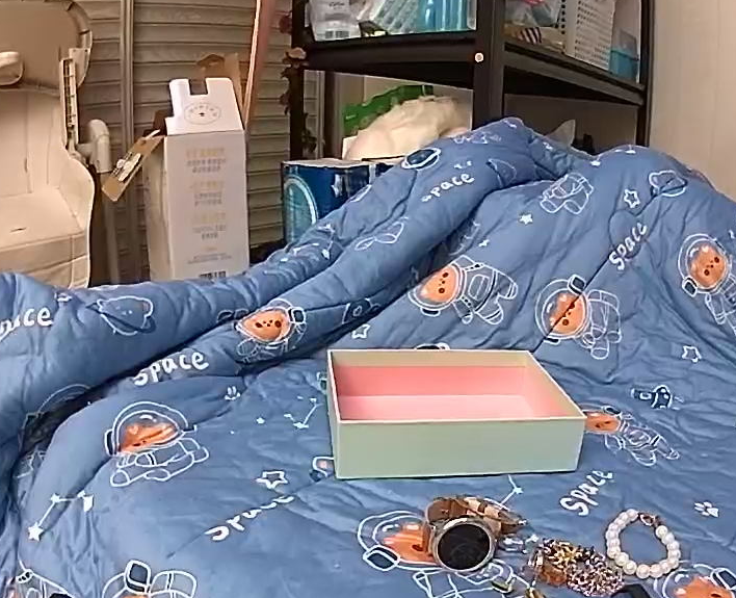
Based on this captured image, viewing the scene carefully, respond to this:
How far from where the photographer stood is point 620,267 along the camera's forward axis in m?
0.708

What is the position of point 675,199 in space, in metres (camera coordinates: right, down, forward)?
(0.376, -0.136, 0.720)

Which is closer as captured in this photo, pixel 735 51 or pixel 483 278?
pixel 483 278

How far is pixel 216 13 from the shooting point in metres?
1.837

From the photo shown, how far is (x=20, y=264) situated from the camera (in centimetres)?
128.0

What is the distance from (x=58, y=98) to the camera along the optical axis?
1417 millimetres

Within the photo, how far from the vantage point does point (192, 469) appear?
0.453m

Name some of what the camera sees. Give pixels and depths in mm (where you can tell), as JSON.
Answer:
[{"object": "carton", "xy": [201, 190], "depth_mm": 872}, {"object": "white baby chair", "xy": [8, 180], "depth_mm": 1393}, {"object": "blue space-print quilt", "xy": [715, 388], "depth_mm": 644}, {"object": "white pearl bracelet", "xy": [642, 546]}, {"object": "watch", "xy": [464, 539], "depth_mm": 379}]

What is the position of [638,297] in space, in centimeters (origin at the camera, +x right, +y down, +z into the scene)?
(31.9, -1.0, 70.7)

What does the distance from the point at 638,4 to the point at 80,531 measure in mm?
1743

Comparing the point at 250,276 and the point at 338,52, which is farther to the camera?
the point at 338,52

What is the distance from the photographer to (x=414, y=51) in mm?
1097

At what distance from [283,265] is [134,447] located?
32.0 cm

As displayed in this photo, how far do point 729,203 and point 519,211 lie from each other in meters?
0.310

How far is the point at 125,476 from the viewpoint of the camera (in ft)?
1.426

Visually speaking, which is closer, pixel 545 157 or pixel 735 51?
pixel 545 157

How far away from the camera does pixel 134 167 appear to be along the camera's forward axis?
0.878 meters

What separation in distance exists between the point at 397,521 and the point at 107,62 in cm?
161.7
